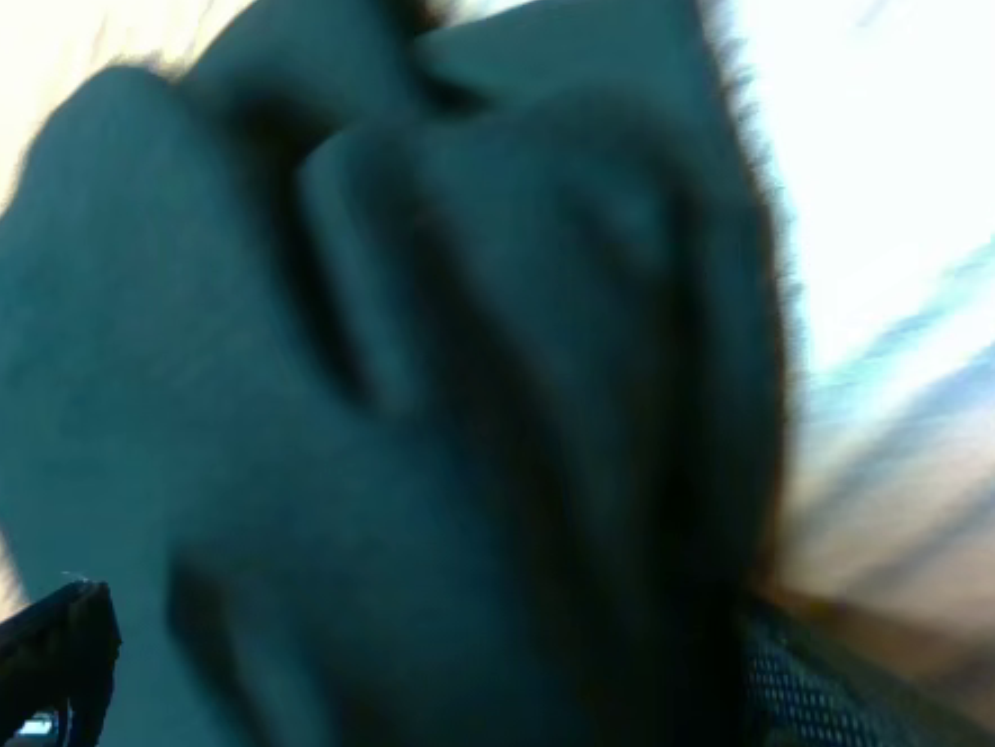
Before approaching the black garment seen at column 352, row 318, the arm must first move 6 millimeters left and 39 millimeters up.
Projected onto the approach axis, the distance from the fingertips to the black garment comes to 8 millimeters.
